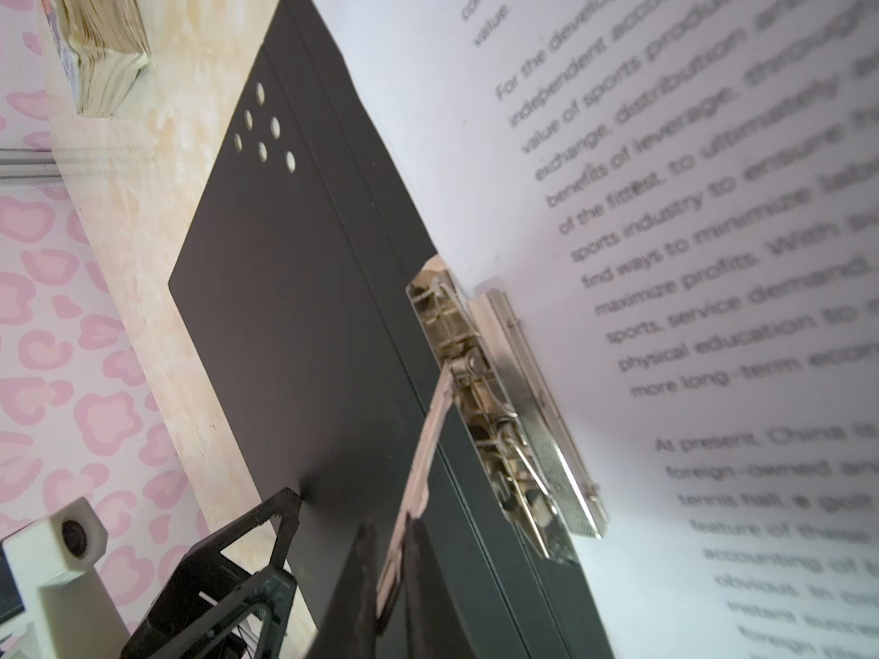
Length of the metal spine clip at 544,490? I need it in cm. Roughly is fine. Answer in JSON. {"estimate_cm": 10}
How far does the metal spine clip at 544,490 lie from the point of view of this shot? I need it in cm. Roughly is fine. Answer in JSON. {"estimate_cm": 11}
